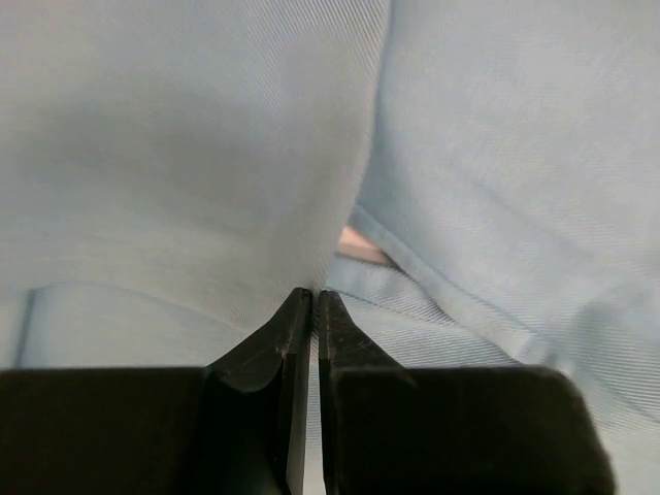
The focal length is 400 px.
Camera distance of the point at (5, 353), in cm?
23.8

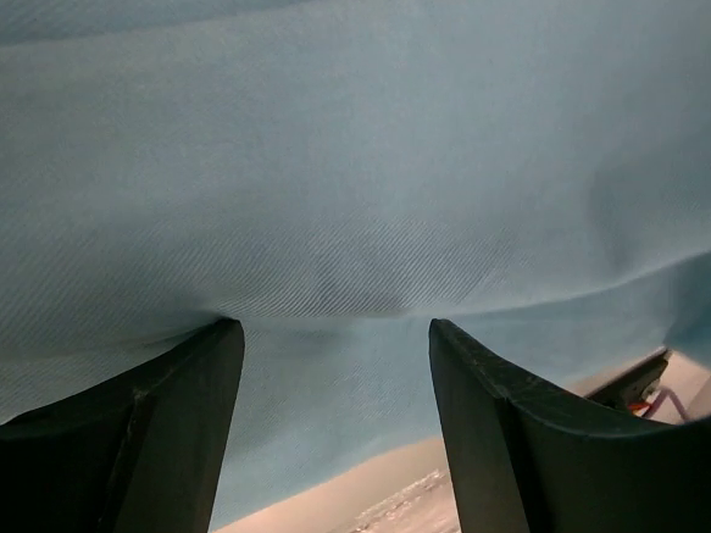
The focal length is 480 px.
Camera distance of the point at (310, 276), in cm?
14.4

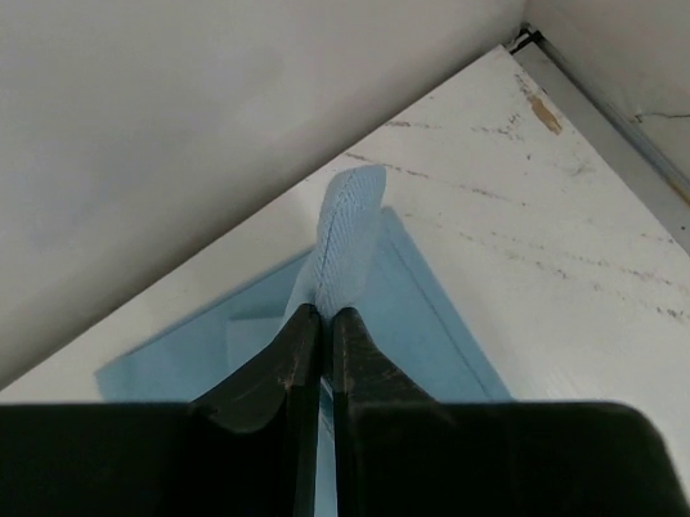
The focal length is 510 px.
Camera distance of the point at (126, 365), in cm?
32.5

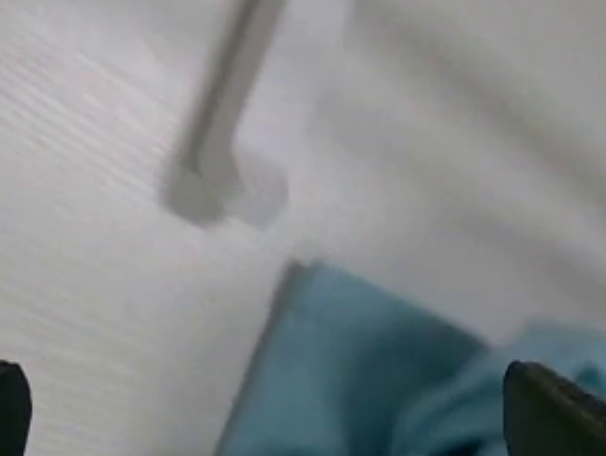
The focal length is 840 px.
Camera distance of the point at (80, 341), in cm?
29.5

